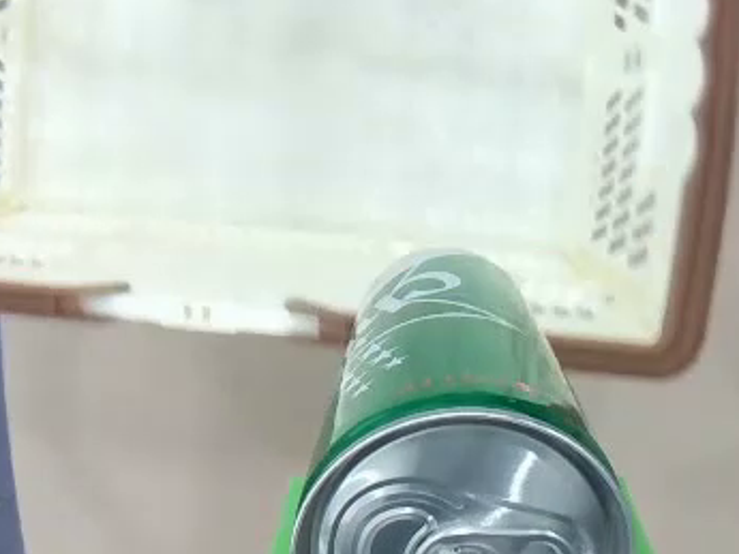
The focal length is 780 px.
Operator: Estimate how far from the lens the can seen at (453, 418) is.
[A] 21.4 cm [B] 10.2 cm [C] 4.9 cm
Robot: B
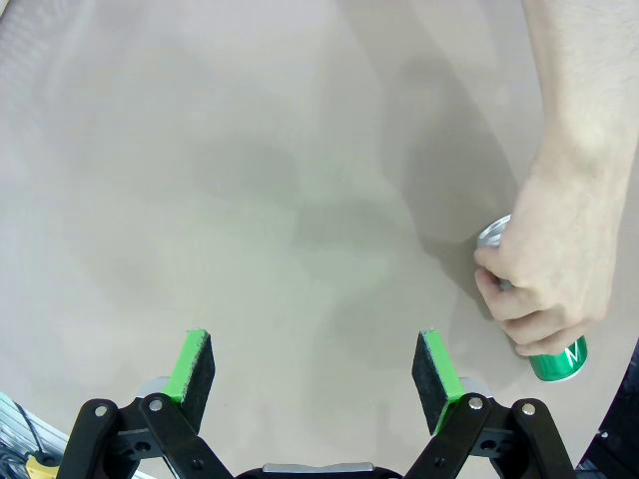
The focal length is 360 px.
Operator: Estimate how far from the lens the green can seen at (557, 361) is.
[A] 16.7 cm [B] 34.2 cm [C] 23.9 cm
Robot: C
